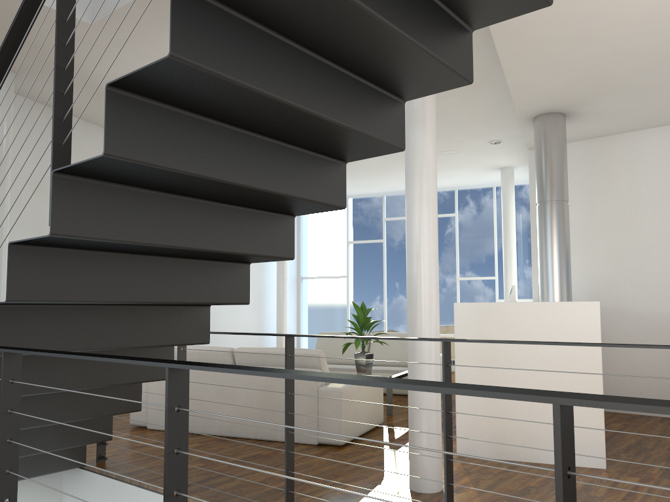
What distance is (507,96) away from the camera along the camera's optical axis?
4362 mm

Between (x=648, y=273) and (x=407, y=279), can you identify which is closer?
(x=407, y=279)

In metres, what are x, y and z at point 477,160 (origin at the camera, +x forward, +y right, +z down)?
(6.23, 1.53, -1.14)

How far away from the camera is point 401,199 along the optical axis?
806cm

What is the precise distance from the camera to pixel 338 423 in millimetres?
3405

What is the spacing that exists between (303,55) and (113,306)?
1.18 m

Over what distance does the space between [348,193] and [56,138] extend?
652 cm

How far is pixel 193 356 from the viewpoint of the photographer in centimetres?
391

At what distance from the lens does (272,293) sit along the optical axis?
7.80m

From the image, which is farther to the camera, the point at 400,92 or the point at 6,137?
the point at 6,137

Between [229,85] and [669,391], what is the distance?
13.9 feet

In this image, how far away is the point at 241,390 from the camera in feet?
12.0

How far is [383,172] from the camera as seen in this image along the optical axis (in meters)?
6.74

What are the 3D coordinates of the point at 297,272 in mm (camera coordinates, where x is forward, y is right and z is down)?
(8521, -553, 99)

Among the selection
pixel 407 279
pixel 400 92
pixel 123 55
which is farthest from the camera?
pixel 123 55

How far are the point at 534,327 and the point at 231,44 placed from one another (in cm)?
235

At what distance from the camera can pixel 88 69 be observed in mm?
3847

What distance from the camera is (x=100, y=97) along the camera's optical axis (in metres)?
4.34

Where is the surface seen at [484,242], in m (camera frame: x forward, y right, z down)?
(7.59, 1.96, -0.31)

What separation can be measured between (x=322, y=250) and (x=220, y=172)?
6.86 meters

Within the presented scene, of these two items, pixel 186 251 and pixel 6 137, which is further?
pixel 6 137

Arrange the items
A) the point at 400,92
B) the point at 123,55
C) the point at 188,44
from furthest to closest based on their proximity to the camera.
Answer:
the point at 123,55 > the point at 400,92 > the point at 188,44

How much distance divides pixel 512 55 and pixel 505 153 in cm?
288
